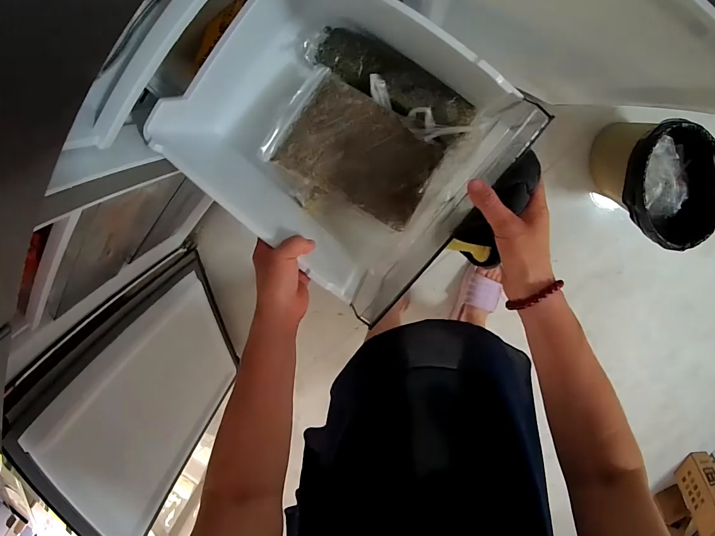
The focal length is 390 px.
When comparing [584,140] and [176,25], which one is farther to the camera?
[584,140]

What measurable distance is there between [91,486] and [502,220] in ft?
2.486

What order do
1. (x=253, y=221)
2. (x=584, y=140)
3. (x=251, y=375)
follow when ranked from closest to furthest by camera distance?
1. (x=251, y=375)
2. (x=253, y=221)
3. (x=584, y=140)

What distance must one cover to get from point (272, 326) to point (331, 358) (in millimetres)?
785

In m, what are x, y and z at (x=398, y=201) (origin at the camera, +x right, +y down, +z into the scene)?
(0.058, -0.093, 0.541)

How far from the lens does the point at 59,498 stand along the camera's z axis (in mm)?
400

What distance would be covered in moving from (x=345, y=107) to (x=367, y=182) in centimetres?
10.8

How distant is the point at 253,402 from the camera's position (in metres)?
0.369

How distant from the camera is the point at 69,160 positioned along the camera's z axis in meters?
0.310

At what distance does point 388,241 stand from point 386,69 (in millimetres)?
249

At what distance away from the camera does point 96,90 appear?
1.133 feet

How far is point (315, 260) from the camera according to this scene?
1.475 ft

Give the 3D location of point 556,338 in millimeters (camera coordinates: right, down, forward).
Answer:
(177, 60, 308)

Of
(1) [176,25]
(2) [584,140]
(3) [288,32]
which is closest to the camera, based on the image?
(1) [176,25]

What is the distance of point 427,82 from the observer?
19.47 inches

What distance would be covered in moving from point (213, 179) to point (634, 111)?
1020mm

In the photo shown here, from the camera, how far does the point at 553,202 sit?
907 mm

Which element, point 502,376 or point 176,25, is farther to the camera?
point 502,376

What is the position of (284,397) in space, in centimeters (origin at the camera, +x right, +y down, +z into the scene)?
(-7.7, 13.7, 39.2)

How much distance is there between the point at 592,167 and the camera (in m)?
0.877

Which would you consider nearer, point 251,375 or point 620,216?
point 251,375

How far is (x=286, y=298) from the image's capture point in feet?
1.355

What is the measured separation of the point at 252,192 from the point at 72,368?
1.482 ft
